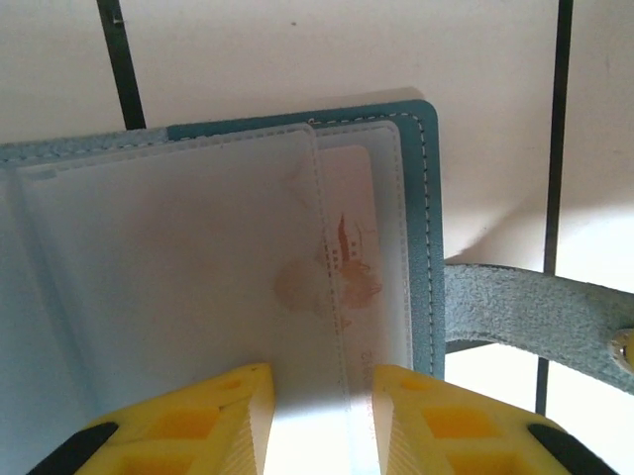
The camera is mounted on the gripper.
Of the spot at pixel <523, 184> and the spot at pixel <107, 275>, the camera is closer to the spot at pixel <107, 275>.
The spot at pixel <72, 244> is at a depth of eight centimetres.
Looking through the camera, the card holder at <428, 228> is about nine centimetres away.
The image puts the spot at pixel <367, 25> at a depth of eight centimetres.
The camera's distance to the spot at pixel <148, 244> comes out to eight centimetres.
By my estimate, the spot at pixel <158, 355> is nine centimetres from the camera.
